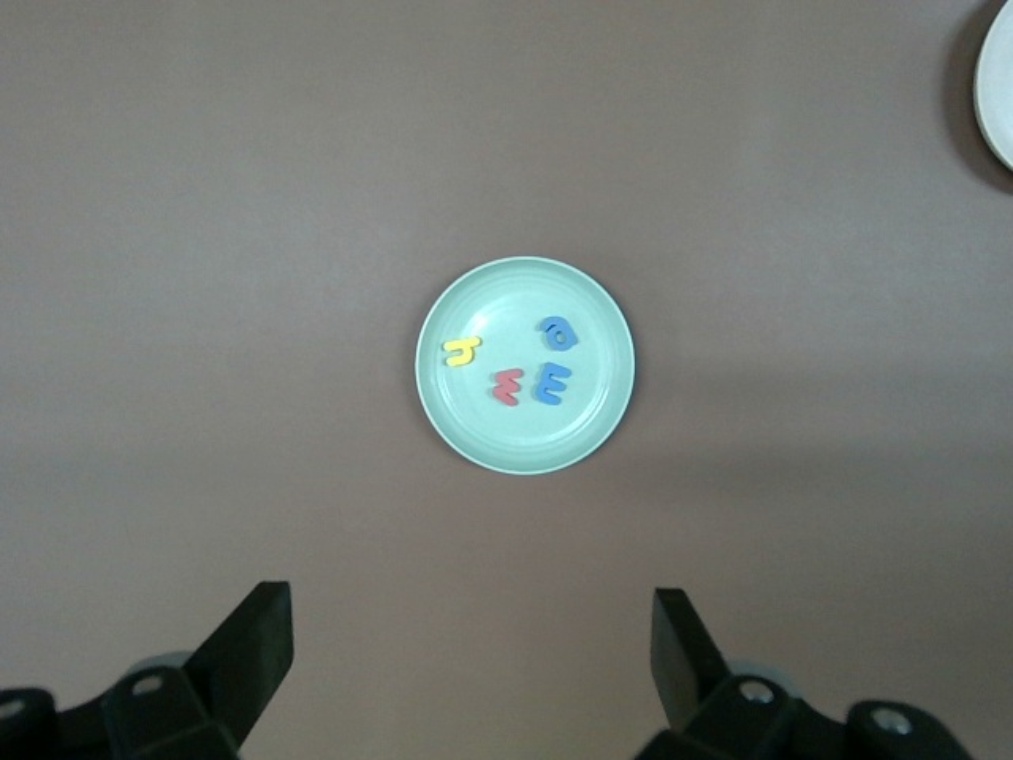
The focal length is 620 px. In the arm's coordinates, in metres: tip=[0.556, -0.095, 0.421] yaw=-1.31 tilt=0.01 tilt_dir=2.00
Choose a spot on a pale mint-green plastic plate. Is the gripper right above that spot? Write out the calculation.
Pale mint-green plastic plate: pixel (529, 431)
Going straight down, the gripper lands at: (507, 411)
Error right in the image ≈ 0.021 m
Error up in the image ≈ -0.019 m
Image right, in the arm's axes = (cos(yaw), sin(yaw)) = (cos(-1.31), sin(-1.31)) = (0.258, -0.966)
Image up, in the arm's axes = (-sin(yaw), cos(yaw)) = (0.966, 0.258)
Move = error right * image right + error up * image up = 0.021 * (0.258, -0.966) + (-0.019) * (0.966, 0.258) = (-0.013, -0.025) m
Goal = tip + move = (0.556, -0.095) + (-0.013, -0.025) = (0.543, -0.120) m
Length of the move = sqrt((-0.013)^2 + (-0.025)^2) = 0.028 m
Lined up (within 0.02 m)? 0.028 >= 0.02, so no
